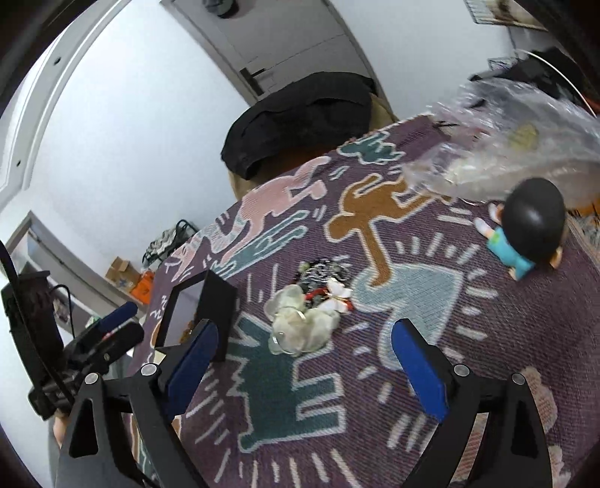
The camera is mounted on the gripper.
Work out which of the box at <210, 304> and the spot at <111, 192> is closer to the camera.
box at <210, 304>
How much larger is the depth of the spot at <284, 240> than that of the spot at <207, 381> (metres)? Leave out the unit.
0.092
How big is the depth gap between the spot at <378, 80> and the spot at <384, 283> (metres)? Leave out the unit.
0.996
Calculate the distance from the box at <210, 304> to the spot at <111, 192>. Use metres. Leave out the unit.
2.122
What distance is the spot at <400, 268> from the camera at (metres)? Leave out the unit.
0.221
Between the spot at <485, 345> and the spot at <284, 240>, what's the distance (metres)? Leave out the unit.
0.297
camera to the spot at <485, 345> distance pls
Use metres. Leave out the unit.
0.131
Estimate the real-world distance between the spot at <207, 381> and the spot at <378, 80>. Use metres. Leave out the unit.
1.843
